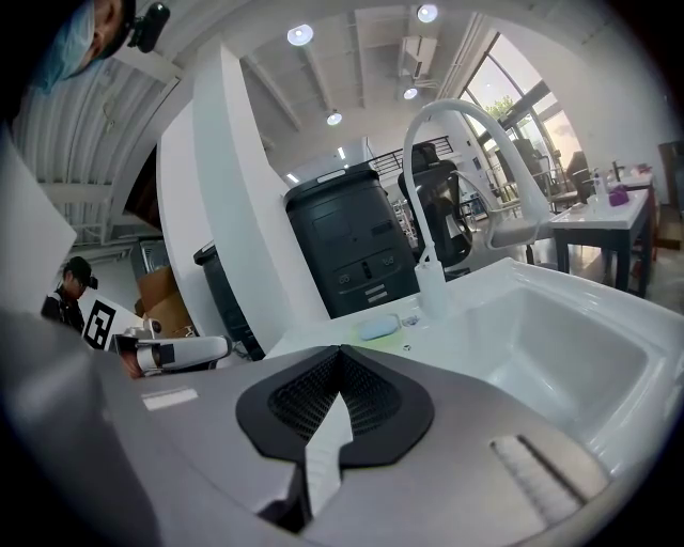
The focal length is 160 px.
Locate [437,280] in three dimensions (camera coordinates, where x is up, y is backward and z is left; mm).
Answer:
(-24, -289, -186)

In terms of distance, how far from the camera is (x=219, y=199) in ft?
1.47

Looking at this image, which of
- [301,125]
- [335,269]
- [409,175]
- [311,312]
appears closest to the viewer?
[409,175]

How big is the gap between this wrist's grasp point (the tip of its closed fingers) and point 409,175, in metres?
0.30

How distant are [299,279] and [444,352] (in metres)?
0.50

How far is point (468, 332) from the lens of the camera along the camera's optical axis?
273 mm

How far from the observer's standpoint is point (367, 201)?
736 millimetres

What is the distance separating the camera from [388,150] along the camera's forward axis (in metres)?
4.81

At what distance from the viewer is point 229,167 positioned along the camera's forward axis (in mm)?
426

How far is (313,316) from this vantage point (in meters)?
0.58

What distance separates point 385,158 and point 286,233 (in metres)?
5.65

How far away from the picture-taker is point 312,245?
29.00 inches

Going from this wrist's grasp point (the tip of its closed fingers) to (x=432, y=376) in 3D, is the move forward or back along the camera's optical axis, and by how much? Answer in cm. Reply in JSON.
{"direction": "back", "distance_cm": 4.5}

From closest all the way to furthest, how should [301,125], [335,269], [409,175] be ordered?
[409,175], [335,269], [301,125]

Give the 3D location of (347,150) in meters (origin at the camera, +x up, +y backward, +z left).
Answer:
(4.105, -4.868, -0.181)

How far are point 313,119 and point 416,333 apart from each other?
6809 mm

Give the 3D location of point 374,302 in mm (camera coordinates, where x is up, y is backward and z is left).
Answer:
(-167, -765, -155)

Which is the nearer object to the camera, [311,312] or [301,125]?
[311,312]

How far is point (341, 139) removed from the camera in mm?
4724

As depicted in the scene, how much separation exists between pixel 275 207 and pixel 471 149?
21.707 feet

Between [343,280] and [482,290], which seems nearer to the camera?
[482,290]

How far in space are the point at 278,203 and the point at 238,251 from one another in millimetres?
282

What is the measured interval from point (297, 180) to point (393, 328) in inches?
233.86

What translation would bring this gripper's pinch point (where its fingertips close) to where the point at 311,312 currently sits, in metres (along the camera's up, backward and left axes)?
(-0.111, -0.475, 0.108)

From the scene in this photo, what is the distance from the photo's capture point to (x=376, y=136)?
4673 millimetres

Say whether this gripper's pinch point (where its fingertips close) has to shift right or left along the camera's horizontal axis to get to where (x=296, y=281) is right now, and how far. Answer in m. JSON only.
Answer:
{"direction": "left", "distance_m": 0.157}

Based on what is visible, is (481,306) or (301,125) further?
(301,125)
